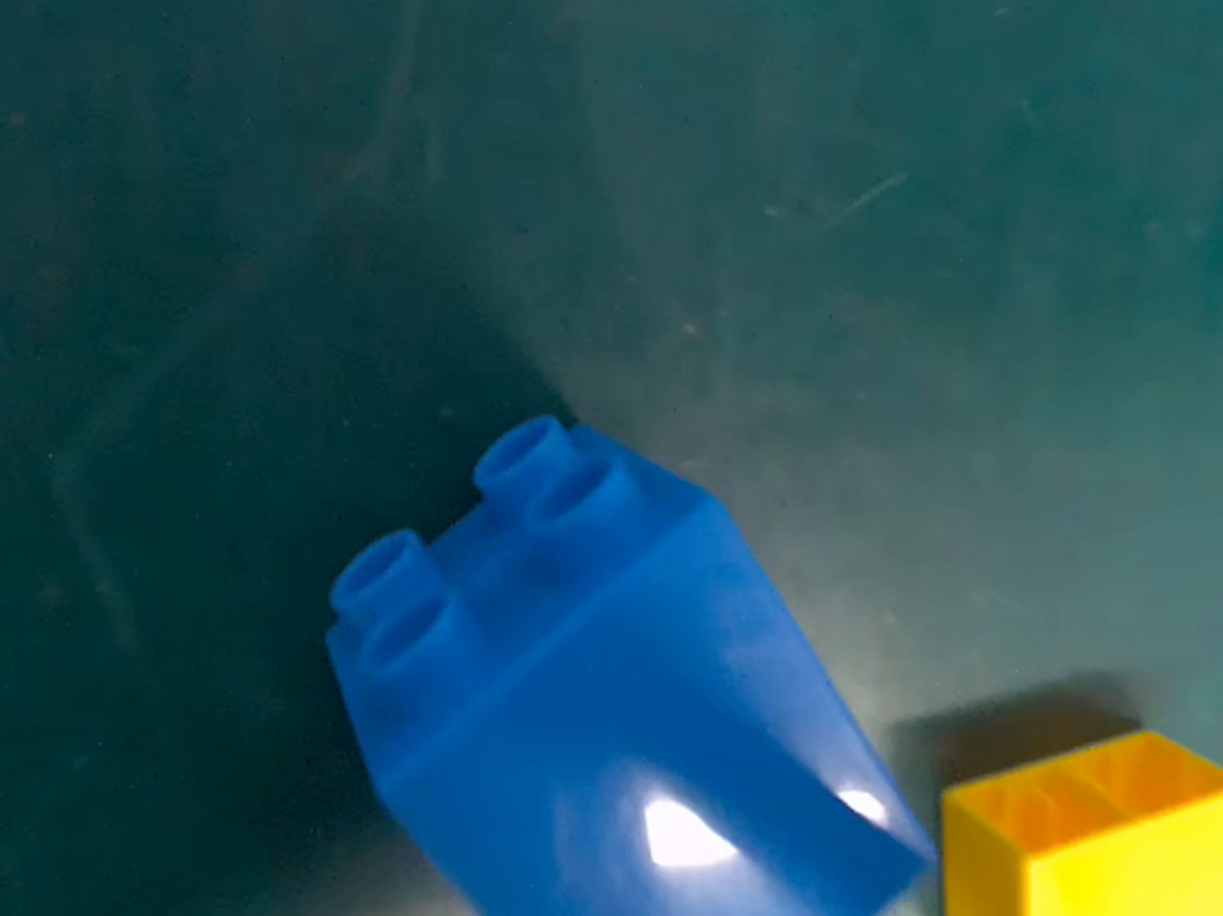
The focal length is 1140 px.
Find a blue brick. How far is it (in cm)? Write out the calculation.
Location: (624, 761)
Opposite edges: (455, 884), (788, 611)
Size in pixels = √((788 − 455)² + (884 − 611)²) = 431 px
Actual size ≈ 3.1 cm
Distance from the camera = focal length × actual size ÷ size in pixels = 1140 × 3.1 ÷ 431 = 8.2 cm
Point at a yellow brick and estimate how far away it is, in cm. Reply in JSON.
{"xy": [1101, 847], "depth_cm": 12.3}
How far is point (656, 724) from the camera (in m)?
0.08
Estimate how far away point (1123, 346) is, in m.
0.13
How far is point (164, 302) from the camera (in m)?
0.10
